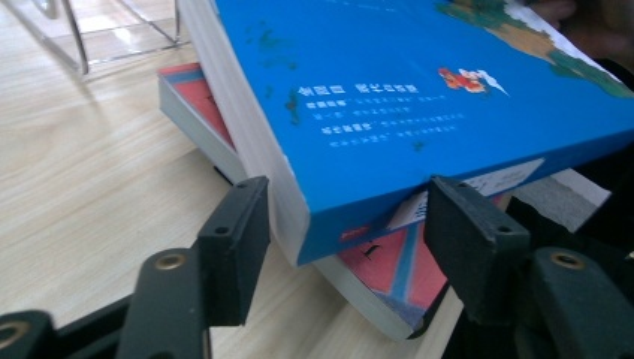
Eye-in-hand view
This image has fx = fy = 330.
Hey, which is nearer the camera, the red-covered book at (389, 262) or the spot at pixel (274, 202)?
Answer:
the spot at pixel (274, 202)
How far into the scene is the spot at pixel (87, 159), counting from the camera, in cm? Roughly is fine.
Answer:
roughly 19 cm
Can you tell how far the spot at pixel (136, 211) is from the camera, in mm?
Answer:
roughly 178 mm
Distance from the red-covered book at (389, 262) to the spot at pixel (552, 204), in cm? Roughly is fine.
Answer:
roughly 152 cm
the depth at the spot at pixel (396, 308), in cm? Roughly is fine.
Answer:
roughly 14 cm
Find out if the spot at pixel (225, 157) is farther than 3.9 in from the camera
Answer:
yes
